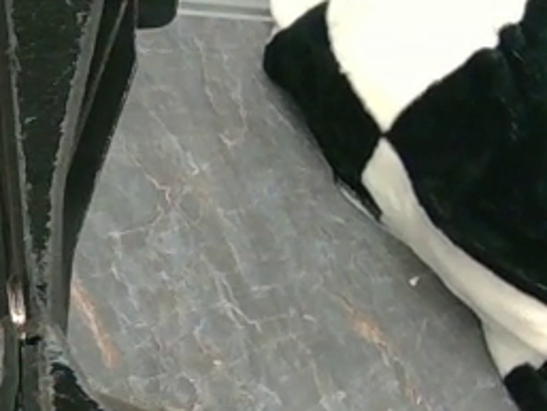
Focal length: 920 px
> In the actual world, point column 86, row 311 is how far from point column 354, row 405? A rough figure will do. Write numbers in words.
seventeen centimetres
> Measure the straight-line distance from point column 203, row 250 to point column 86, row 148. A rough figure will do. Write numbers in words.
forty centimetres
> Tell me the distance from the viewpoint to point column 181, row 3. A rough figure will do. Write numbers in words.
seventy-one centimetres
> So how far away from us is point column 354, row 405 in this picture? A rough figure will do. Write numbers in words.
fifty-six centimetres
> How far into the scene is point column 28, row 386, counting from the camera? A rough figure will do. Write numbers in words.
eleven centimetres
> Tell me the distance from the viewpoint to point column 203, row 250. A rough figure will do. Write numbers in words.
fifty-eight centimetres
> In this photo, does point column 86, row 311 lie less than 30 centimetres from the point the shot was taken from? Yes or no?
no
> Find the real distance, not the image one, between point column 28, row 386 and point column 181, row 3. A rough figure will do. Write numbers in words.
sixty-three centimetres
